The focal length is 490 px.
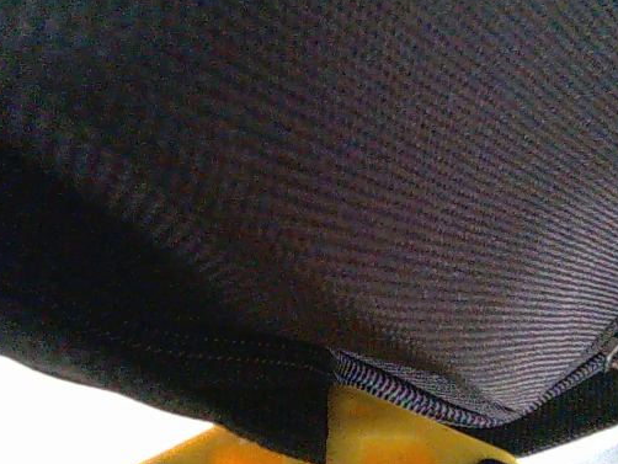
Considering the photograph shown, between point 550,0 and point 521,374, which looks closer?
point 550,0

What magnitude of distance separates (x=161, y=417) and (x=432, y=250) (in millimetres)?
146

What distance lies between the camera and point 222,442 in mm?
72

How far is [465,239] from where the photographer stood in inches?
3.20

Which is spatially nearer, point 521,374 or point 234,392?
point 234,392

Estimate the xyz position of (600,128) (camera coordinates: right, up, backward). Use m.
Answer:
(0.049, 0.017, -0.080)

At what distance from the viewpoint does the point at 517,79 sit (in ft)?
0.235

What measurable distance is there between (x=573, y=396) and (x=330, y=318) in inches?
2.86

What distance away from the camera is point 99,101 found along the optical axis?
0.055 metres

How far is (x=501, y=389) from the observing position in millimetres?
97

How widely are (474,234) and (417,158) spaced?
19 millimetres

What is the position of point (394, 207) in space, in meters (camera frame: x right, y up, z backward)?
(0.013, 0.004, -0.073)

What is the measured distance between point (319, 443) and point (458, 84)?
5.5cm

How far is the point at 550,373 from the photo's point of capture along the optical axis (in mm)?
104

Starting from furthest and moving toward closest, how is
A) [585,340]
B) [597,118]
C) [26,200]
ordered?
[585,340] > [597,118] > [26,200]

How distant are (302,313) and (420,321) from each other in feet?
0.071

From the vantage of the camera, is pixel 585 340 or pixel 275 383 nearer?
pixel 275 383

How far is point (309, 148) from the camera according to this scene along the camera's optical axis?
0.211 ft

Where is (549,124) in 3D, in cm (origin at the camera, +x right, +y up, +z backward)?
(3.9, 1.7, -7.7)

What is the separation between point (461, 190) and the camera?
0.253 ft

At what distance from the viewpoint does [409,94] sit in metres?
0.066

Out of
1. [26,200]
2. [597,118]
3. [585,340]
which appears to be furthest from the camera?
[585,340]

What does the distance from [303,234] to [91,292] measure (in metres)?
0.029
